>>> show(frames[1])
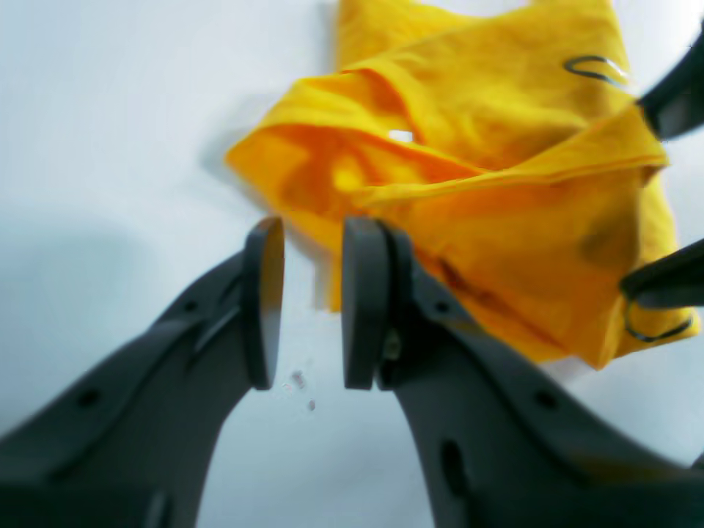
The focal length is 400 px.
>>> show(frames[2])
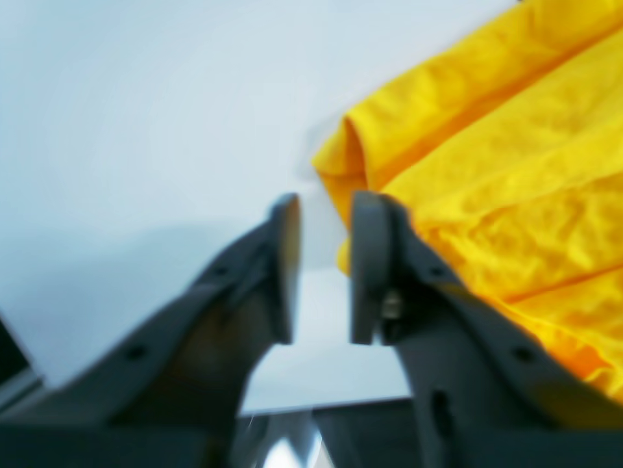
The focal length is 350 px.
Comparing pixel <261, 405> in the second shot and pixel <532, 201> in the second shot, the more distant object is pixel <261, 405> in the second shot.
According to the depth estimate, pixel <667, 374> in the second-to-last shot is 267 mm from the camera.
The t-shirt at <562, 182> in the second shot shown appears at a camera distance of 155 mm.
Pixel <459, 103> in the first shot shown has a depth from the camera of 225 mm.
